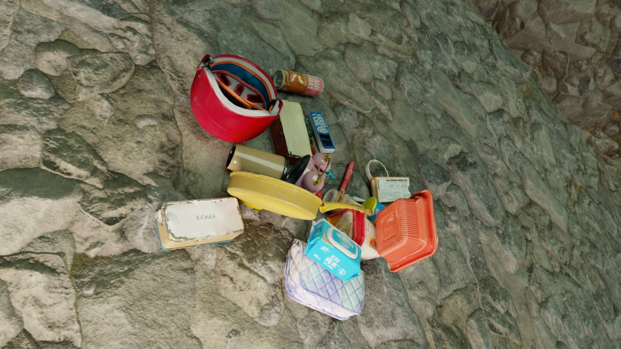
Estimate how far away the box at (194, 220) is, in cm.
90.1
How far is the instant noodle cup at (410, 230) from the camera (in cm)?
106.8
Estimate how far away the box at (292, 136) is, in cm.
114.9
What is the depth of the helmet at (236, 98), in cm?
102.9
